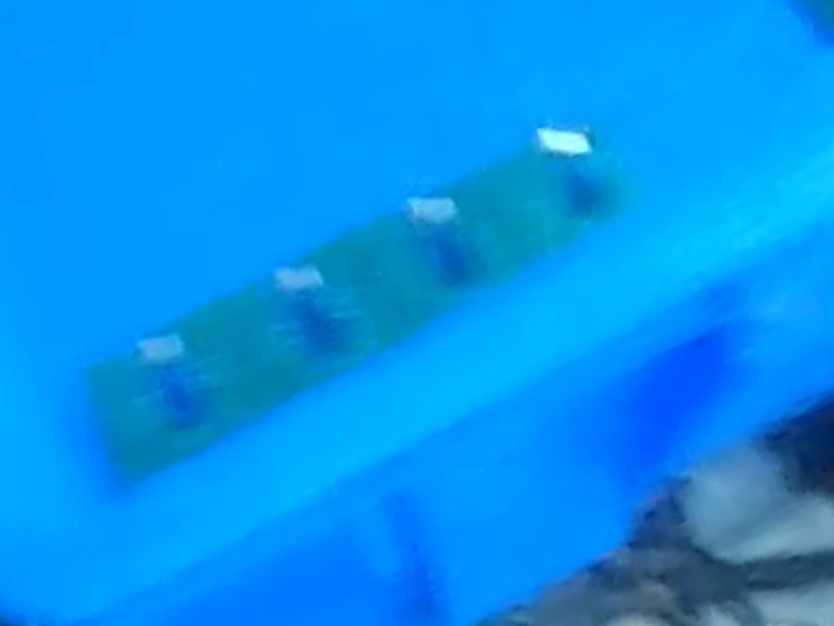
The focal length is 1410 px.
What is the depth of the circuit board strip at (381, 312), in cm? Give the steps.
Opposite edges: (102, 434), (608, 162)
Physical span: about 18.4 cm
Span in the image = sqrt((608 - 102)^2 + (434 - 162)^2) = 574 px
Depth = focal length * physical span / span in the image = 1410 * 18.4 / 574 = 45.2 cm
